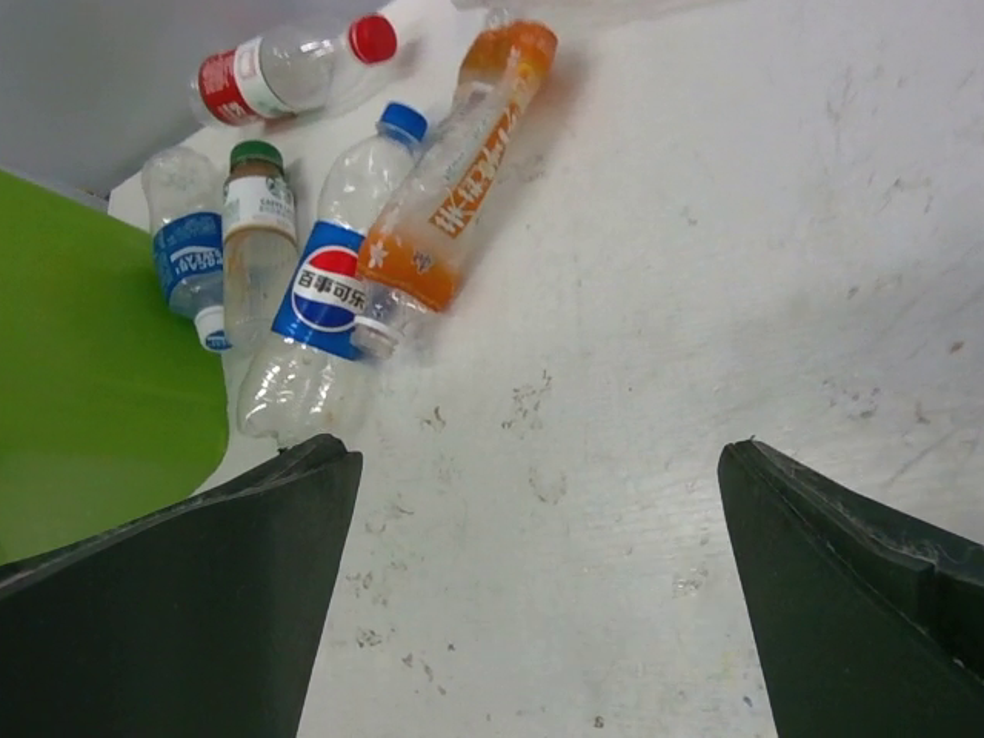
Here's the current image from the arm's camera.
* **claw tip to the tall lime-green plastic bin near (63,406) distance:** 42 centimeters
* **fingertip-to-red cap near (371,34) distance:** 42 centimeters
